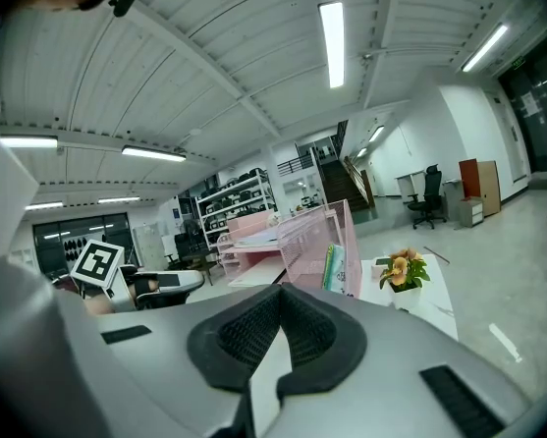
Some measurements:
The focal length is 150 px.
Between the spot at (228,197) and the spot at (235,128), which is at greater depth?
spot at (228,197)
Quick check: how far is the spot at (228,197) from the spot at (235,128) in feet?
5.5
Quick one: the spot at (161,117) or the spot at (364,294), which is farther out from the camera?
spot at (161,117)
